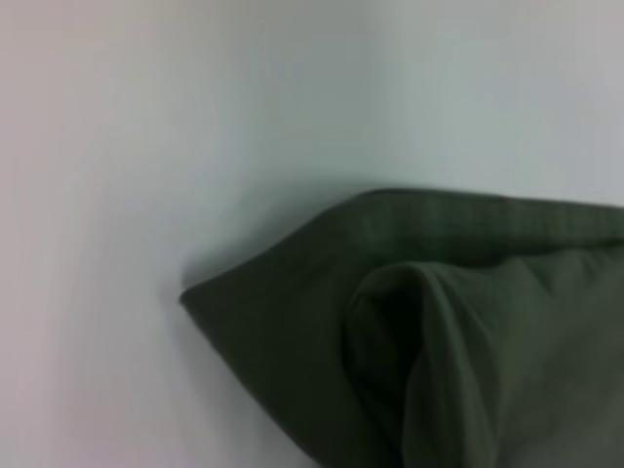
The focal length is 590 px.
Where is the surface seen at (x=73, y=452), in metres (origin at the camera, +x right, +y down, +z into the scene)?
(-0.072, 0.067, 0.186)

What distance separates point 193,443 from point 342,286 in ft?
0.272

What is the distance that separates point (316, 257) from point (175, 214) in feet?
0.198

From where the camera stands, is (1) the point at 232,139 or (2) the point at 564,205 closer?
(1) the point at 232,139

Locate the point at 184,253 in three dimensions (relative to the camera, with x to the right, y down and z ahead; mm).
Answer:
(-44, 5, 215)

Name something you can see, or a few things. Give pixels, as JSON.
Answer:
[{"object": "shirt", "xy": [439, 332]}]

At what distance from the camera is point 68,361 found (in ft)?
0.618

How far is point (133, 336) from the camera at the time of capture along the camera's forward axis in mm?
201

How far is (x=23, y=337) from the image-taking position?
0.182m

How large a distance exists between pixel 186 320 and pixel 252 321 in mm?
25

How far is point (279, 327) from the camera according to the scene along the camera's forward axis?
228mm

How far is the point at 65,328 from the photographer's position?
0.189 metres

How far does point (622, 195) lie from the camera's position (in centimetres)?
39.9

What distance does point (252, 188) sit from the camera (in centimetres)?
23.5

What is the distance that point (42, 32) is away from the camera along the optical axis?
7.68 inches

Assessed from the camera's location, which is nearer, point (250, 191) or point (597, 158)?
point (250, 191)

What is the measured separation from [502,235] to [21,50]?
0.776 feet

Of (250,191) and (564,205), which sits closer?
(250,191)
